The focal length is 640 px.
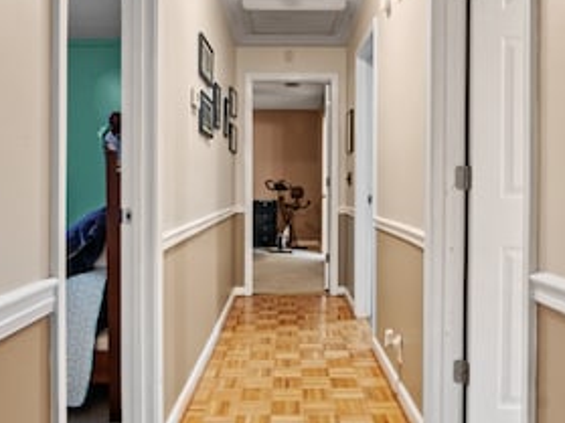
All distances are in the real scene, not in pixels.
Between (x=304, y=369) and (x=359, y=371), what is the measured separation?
29 cm

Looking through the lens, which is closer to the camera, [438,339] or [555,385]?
[555,385]

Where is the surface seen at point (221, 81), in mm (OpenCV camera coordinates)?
(-413, -888, 4332)

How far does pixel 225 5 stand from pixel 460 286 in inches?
115

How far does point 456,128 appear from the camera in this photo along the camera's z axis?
7.35 ft

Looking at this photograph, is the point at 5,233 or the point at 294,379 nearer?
the point at 5,233

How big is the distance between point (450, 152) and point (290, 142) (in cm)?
816

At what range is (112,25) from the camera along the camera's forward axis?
17.7ft

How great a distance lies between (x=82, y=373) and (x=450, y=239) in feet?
5.11

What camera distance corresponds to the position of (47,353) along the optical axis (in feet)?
4.29

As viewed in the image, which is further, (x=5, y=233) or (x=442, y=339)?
(x=442, y=339)

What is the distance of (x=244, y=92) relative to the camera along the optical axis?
17.8 ft

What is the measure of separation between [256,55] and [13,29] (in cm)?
446

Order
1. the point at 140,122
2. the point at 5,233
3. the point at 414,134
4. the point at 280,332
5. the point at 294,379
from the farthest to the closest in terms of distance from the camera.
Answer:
the point at 280,332, the point at 294,379, the point at 414,134, the point at 140,122, the point at 5,233

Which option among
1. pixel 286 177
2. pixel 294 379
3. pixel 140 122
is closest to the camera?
pixel 140 122

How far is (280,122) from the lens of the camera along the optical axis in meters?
10.3

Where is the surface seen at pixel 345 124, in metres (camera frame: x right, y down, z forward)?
(0.54, -0.75, 5.47)

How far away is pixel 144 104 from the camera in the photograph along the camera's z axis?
7.07ft

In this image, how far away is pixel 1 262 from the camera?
1.07 metres

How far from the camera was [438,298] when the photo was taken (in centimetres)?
230

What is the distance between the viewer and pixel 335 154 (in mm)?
5523

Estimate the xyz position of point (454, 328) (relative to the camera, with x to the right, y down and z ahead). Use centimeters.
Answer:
(61, 41, 230)

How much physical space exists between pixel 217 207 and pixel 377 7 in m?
1.55
